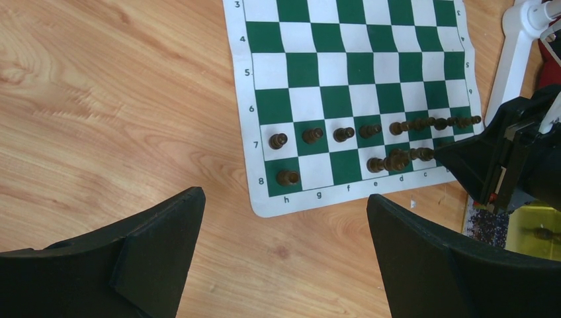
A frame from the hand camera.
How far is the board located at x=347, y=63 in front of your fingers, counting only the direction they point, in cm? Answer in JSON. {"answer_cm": 21.9}
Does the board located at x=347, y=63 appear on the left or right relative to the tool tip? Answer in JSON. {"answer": "right"}
